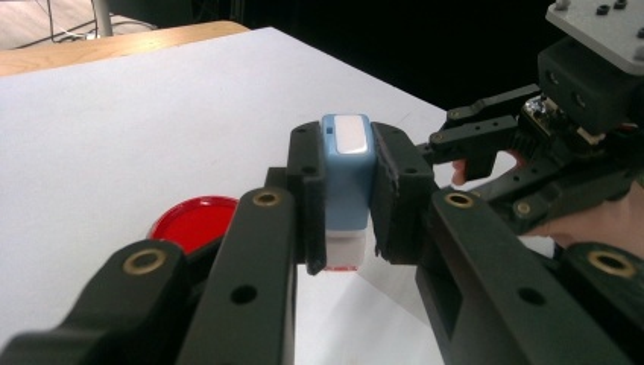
Find the depth of the light blue stamp at (347,163). Tell me briefly. Answer: It's 9.6 centimetres away.
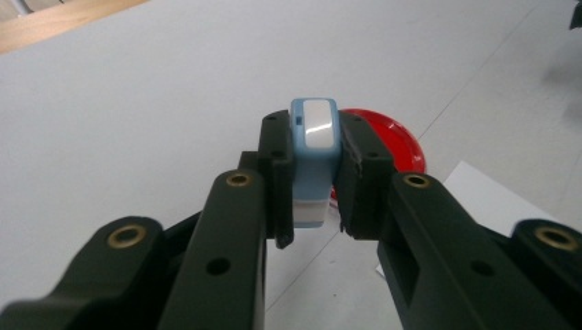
Find the depth of the small blue-and-white stamp at (313,147). Tell me briefly. Answer: It's 9.7 centimetres away.
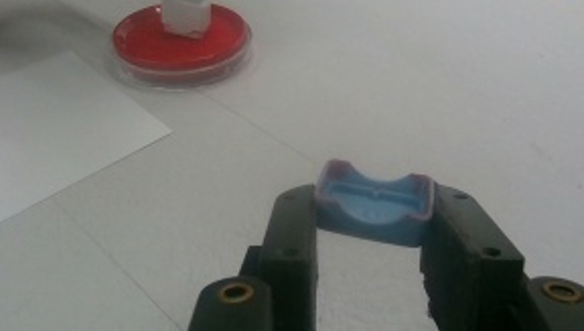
Find the depth of the surface at (455,153). Tell me briefly. Answer: It's 21.1 centimetres away.
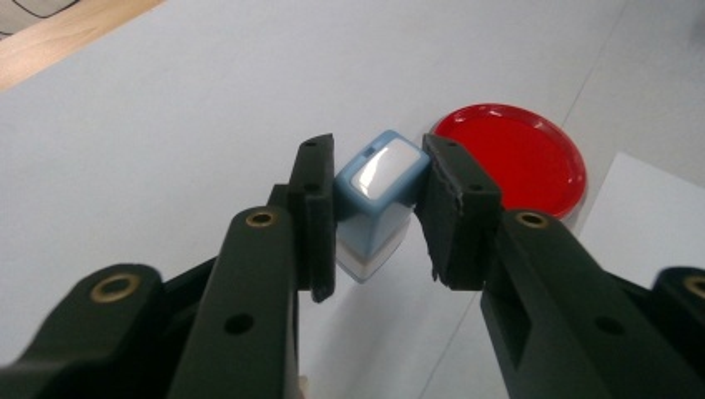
Find the depth of the small blue stamp block at (376,200). Tell me briefly. Answer: It's 9.5 centimetres away.
